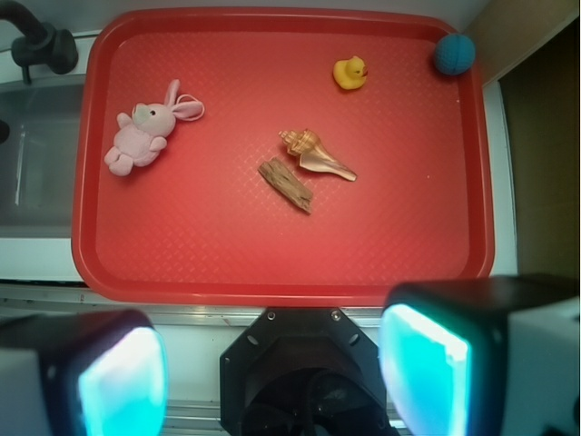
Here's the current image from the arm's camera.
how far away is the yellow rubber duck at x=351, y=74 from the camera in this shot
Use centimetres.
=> 28.7 centimetres, roughly.
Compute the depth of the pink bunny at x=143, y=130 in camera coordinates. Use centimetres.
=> Around 26.6 centimetres.
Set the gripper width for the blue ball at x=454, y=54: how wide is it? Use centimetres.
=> About 4.0 centimetres, judging by the image.
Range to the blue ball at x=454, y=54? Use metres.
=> It's about 0.284 metres away.
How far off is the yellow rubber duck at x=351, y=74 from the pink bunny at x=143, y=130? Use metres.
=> About 0.204 metres, straight-line.
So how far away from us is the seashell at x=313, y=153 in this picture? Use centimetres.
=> Somewhere near 27.1 centimetres.
